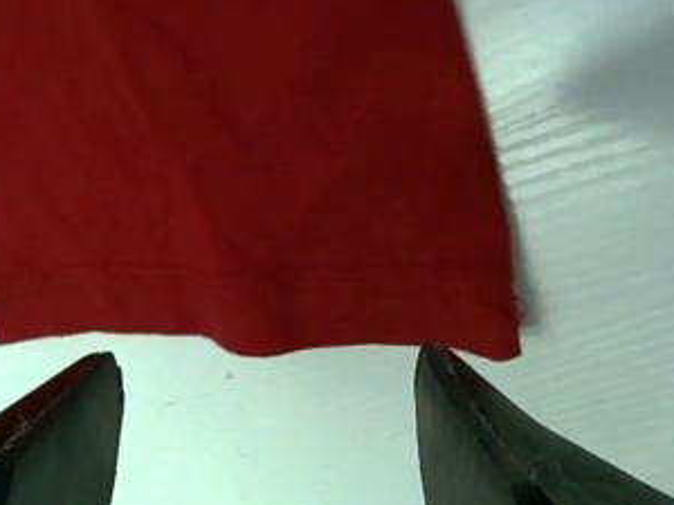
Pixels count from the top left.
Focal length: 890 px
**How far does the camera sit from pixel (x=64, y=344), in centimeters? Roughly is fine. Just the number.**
29

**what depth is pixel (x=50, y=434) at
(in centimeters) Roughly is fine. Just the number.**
11

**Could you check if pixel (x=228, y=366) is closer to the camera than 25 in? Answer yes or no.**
Yes

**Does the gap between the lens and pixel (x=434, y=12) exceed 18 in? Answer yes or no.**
No

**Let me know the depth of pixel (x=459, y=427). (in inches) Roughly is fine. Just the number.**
5

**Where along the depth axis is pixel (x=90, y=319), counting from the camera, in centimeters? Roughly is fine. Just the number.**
28

